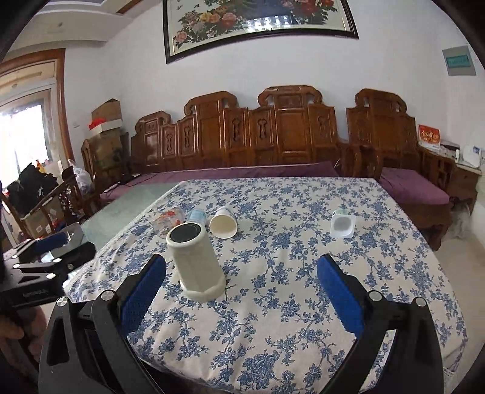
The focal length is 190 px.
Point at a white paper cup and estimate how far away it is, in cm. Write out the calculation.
Pixel: (223, 225)
Opposite edges: (215, 213), (231, 237)
Span in pixels = sqrt((231 - 215)^2 + (237 - 213)^2) = 29 px
Real span ≈ 7.7 cm
Distance = focal length * real span / span in pixels = 190 * 7.7 / 29 = 50.4 cm
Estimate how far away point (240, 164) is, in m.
1.536
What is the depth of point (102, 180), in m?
1.524
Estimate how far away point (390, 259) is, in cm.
31.4
